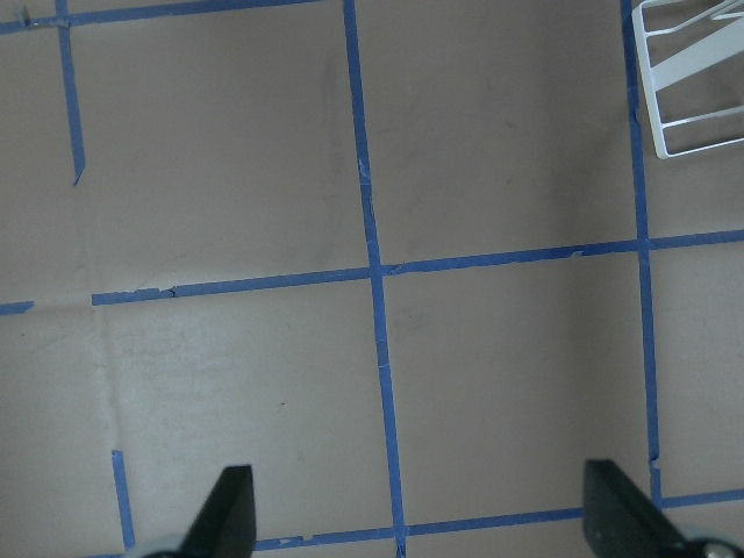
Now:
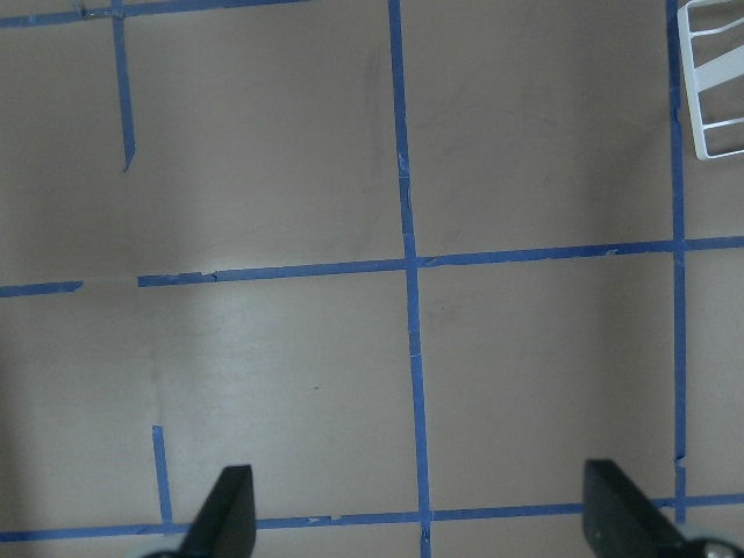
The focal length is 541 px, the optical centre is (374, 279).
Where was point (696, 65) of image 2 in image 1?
[652, 65]
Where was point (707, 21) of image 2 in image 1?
[661, 21]
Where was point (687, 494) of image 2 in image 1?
[663, 495]
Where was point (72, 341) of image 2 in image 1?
[24, 365]
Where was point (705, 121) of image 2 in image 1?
[663, 120]
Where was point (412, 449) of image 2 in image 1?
[383, 462]
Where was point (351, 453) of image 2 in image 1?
[321, 470]
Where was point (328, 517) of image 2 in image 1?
[299, 538]
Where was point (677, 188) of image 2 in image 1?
[639, 188]
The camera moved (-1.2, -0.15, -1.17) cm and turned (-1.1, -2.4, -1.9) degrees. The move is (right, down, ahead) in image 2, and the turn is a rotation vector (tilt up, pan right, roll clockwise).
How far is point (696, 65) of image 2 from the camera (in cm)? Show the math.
In image 1: (652, 65)
Lens distortion: small
Corrected for the turn = (652, 65) rotated by (1.1, 2.4, 1.9) degrees = (691, 58)
Parallax in y = 58 - 65 = -7 px, too small to triangulate
Depth ≈ 46.4 cm
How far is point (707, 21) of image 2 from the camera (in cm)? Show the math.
In image 1: (661, 21)
Lens distortion: small
Corrected for the turn = (661, 21) rotated by (1.1, 2.4, 1.9) degrees = (703, 12)
Parallax in y = 12 - 21 = -9 px, too small to triangulate
Depth ≈ 46.0 cm
